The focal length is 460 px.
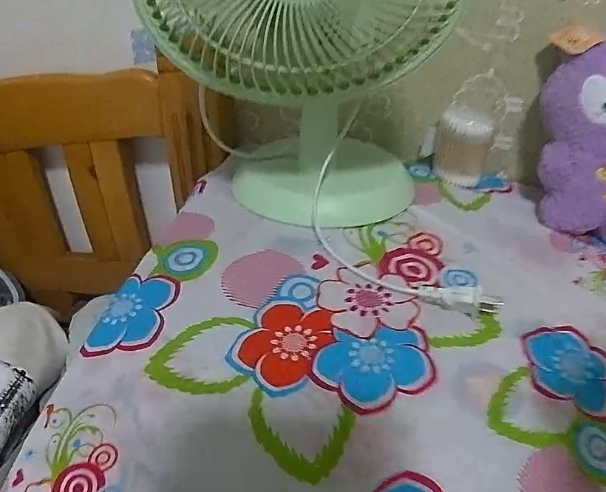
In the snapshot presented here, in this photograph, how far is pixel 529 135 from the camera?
457 mm

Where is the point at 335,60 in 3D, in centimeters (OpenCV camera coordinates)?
(1.9, -12.2, 27.7)

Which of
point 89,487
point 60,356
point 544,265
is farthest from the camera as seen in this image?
point 60,356

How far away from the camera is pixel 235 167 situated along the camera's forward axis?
0.472 meters

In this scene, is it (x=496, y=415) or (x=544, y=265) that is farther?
(x=544, y=265)

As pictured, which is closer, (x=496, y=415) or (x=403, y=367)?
(x=496, y=415)

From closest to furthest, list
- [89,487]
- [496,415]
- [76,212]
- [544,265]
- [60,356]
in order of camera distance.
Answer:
[89,487]
[496,415]
[544,265]
[60,356]
[76,212]

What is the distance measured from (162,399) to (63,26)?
50.1 centimetres

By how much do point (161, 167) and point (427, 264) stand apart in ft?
1.225

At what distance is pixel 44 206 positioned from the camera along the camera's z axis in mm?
613

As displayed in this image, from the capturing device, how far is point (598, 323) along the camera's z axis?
294 millimetres

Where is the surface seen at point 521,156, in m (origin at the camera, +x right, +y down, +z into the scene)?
(0.242, -0.115, 0.473)

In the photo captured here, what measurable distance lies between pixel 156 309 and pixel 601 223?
40.5 cm

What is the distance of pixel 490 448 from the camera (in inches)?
8.22

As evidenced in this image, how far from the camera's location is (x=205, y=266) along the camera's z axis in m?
0.336

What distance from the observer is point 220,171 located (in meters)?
0.466

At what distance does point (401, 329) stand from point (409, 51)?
7.44 inches

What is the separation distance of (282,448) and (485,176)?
397mm

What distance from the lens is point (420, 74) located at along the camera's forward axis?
0.455 m

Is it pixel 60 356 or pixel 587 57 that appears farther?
pixel 60 356

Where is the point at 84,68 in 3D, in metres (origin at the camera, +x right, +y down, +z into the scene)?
(-0.272, -0.244, 0.505)

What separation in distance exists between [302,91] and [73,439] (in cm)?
26.1

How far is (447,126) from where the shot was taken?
1.429 ft
